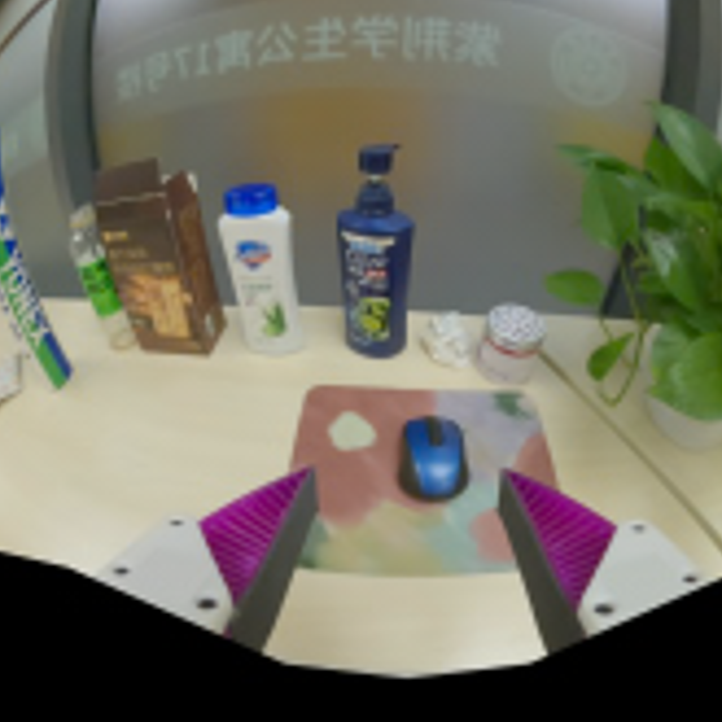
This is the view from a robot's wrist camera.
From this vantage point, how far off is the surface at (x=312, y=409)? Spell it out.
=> Forty centimetres.
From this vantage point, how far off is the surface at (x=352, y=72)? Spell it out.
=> Thirty-nine centimetres.
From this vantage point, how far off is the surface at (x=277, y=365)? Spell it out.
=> Forty-six centimetres.
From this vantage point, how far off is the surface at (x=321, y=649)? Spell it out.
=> Twenty-three centimetres.
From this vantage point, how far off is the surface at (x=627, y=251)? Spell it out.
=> Forty-nine centimetres.
